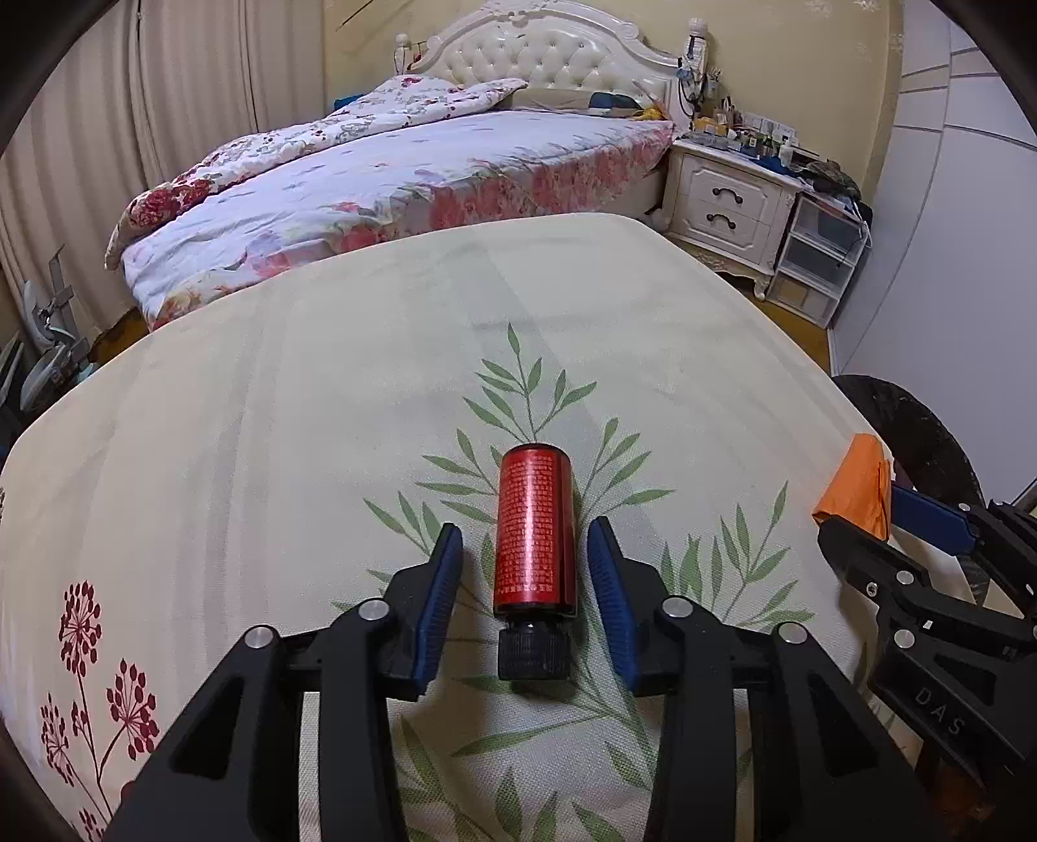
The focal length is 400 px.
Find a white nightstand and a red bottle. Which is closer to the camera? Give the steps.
White nightstand: at (729, 206), depth ~ 120.4 cm
Red bottle: at (535, 586), depth ~ 9.9 cm
Depths: 9.9 < 120.4
Answer: red bottle
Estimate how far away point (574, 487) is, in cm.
14.2
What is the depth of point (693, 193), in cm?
124.7
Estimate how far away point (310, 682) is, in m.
0.062
